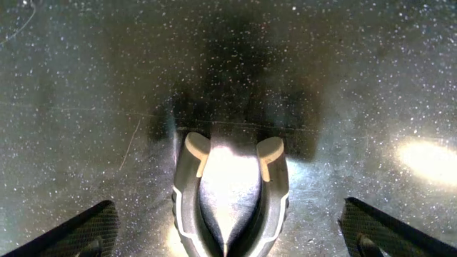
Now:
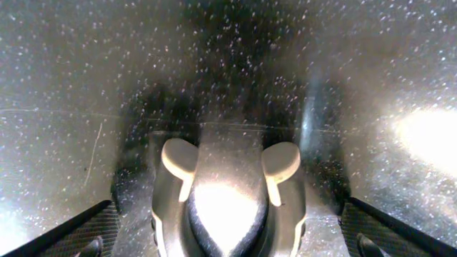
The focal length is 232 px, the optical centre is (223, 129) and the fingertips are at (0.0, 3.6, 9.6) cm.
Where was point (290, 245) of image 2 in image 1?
[277, 216]
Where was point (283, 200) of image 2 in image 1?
[271, 177]
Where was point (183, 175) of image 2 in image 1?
[201, 156]
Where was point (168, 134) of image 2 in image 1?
[188, 129]
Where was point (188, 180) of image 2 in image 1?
[203, 161]
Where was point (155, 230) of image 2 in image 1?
[175, 202]
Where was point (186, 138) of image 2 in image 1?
[201, 133]
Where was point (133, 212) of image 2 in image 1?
[155, 193]
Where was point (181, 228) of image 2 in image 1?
[194, 201]
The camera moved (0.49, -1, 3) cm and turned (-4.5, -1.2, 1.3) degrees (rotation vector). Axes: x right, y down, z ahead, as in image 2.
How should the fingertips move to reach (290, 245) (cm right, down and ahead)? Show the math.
Match in image 1: (277, 216)
Lens distortion: small
Without the rotation = (277, 216) rotated by (4.5, 1.2, -1.3) degrees = (282, 195)
Parallax in y = 195 - 245 = -50 px
Pixels from centre = 195 - 129 = 66 px
Depth = (focal length · move down - pixels from centre · move ahead) / parallax = (232 · (-1) - 66 · 3) / (-50) = (-232 - 198) / (-50) = -430 / (-50) = 8.6 cm
Right of the camera = (x - centre x) · depth / focal length = (290 - 223) · 8.6 / 232 = 2.5 cm
Down from the camera = (y - centre y) · depth / focal length = (245 - 129) · 8.6 / 232 = 4.3 cm
From the fingertips = (right, down, depth) - fingertips = (2.5, 4.3, 8.6) - (0.0, 3.6, 9.6) = (2.5, 0.7, -1.0) cm
Would the fingertips close on that exact spot? maybe
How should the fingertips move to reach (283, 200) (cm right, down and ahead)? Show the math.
Match in image 1: (271, 177)
Lens distortion: small
Without the rotation = (271, 177) rotated by (4.5, 1.2, -1.3) degrees = (276, 157)
Parallax in y = 157 - 200 = -43 px
Pixels from centre = 157 - 129 = 28 px
Depth = (focal length · move down - pixels from centre · move ahead) / parallax = (232 · (-1) - 28 · 3) / (-43) = (-232 - 84) / (-43) = -316 / (-43) = 7.3 cm
Right of the camera = (x - centre x) · depth / focal length = (283 - 223) · 7.3 / 232 = 1.9 cm
Down from the camera = (y - centre y) · depth / focal length = (200 - 129) · 7.3 / 232 = 2.2 cm
From the fingertips = (right, down, depth) - fingertips = (1.9, 2.2, 7.3) - (0.0, 3.6, 9.6) = (1.9, -1.4, -2.3) cm
Would the fingertips close on that exact spot? no
